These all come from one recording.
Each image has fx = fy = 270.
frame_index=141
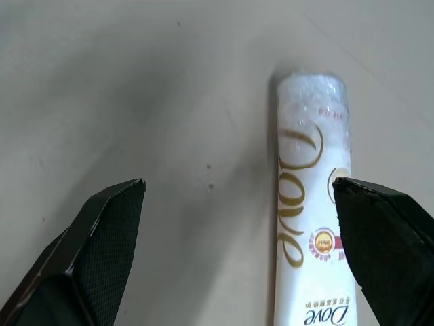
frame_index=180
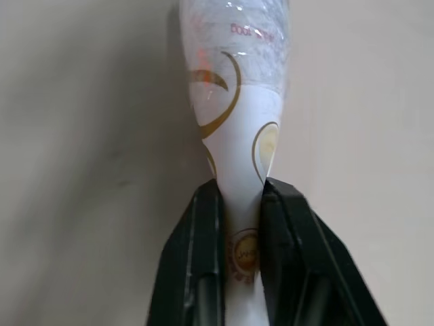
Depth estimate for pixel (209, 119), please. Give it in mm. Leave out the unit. 81
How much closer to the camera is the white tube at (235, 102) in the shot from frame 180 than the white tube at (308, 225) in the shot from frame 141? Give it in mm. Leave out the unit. 63
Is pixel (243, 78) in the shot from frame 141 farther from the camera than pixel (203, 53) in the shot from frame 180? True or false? true
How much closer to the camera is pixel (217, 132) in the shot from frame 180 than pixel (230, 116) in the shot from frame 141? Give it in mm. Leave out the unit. 75
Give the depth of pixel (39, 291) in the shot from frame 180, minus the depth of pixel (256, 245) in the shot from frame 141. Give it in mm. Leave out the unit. -53
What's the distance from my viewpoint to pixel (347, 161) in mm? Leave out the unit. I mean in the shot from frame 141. 150
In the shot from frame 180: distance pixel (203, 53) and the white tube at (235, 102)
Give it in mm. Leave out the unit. 20
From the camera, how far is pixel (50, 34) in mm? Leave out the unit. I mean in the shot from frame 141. 123
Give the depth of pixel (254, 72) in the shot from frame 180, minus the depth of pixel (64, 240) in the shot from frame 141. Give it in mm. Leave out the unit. 21
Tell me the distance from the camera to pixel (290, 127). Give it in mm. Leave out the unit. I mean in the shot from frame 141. 155
